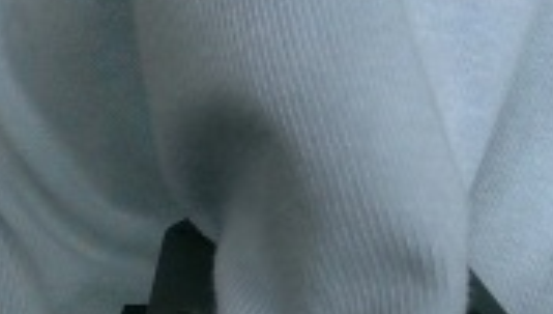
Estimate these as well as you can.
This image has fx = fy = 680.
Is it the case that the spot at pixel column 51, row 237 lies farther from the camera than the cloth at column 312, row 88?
yes
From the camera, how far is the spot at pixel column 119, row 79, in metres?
0.107 m
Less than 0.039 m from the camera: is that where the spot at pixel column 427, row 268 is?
no
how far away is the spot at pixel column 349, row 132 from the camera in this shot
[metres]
0.075 m
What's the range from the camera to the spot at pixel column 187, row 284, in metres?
0.090 m
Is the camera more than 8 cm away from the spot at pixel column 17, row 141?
yes
